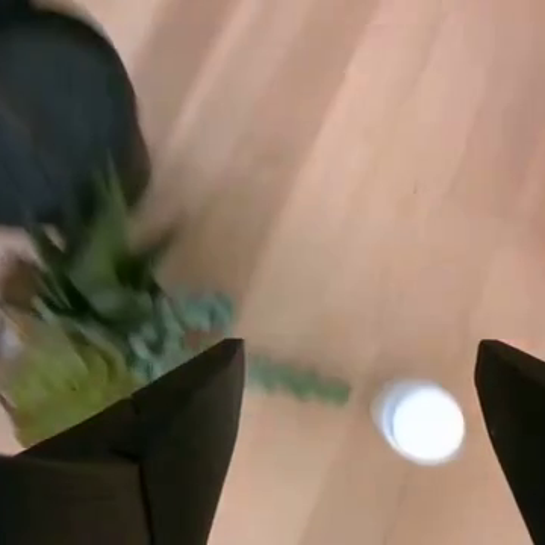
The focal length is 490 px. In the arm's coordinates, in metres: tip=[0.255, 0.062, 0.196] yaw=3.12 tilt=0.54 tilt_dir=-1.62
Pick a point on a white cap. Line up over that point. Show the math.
White cap: at (421, 421)
Spot straight below the gripper: (312, 368)
Gap right in the image ≈ 0.053 m
Gap up in the image ≈ -0.027 m
Image right, in the arm's axes = (cos(yaw), sin(yaw)) = (cos(3.12), sin(3.12)) = (-1.000, 0.022)
Image up, in the arm's axes = (-sin(yaw), cos(yaw)) = (-0.022, -1.000)
Move = gap right * image right + gap up * image up = 0.053 * (-1.000, 0.022) + (-0.027) * (-0.022, -1.000) = (-0.052, 0.028) m
Goal = tip + move = (0.255, 0.062) + (-0.052, 0.028) = (0.203, 0.090) m
Length of the move = sqrt((-0.052)^2 + 0.028^2) = 0.059 m
Lined up to begin with (within 0.02 m)? 0.059 >= 0.02, so no
